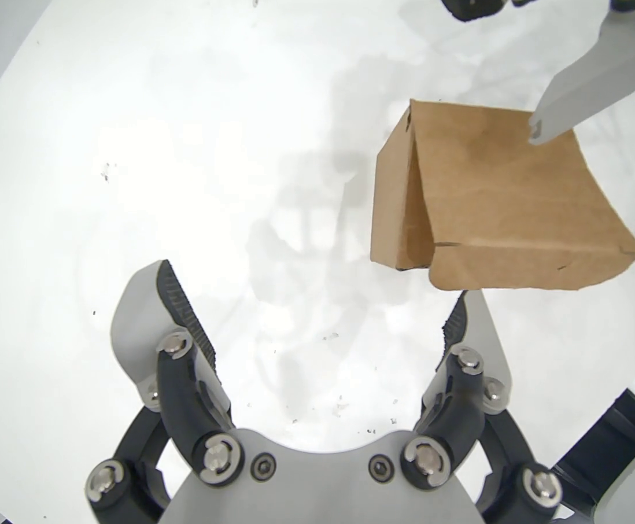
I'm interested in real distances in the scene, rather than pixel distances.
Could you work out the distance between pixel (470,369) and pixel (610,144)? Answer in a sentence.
Going straight from pixel (470,369) to pixel (610,144) covers 25.9 centimetres.
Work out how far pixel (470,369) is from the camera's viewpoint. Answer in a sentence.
Measured from the camera, pixel (470,369) is 7.9 centimetres away.
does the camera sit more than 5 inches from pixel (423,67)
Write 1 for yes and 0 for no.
1
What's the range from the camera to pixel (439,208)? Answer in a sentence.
From the lens, pixel (439,208) is about 10.7 centimetres away.
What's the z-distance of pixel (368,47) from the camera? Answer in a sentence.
In camera coordinates, pixel (368,47) has a depth of 20.6 centimetres.
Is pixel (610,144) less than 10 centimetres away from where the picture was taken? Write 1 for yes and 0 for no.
0
